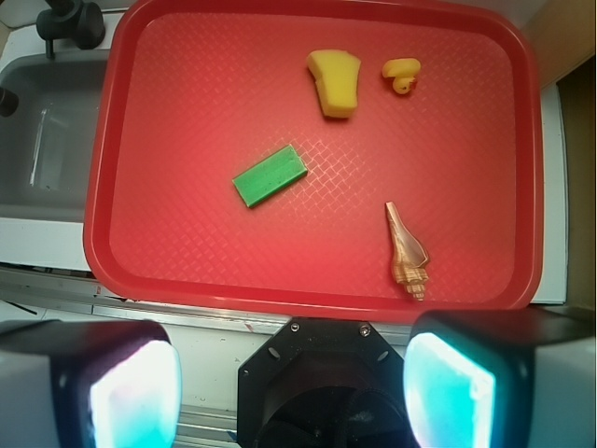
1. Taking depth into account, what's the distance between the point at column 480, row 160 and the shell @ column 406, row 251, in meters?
approx. 0.122 meters
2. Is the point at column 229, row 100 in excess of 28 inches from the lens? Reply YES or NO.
NO
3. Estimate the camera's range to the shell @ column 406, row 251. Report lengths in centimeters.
approx. 26.7 centimeters
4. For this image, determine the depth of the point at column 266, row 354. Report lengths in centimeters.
approx. 25.9 centimeters
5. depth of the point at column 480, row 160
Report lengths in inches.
approx. 11.3 inches
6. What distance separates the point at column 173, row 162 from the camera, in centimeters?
approx. 29.3 centimeters
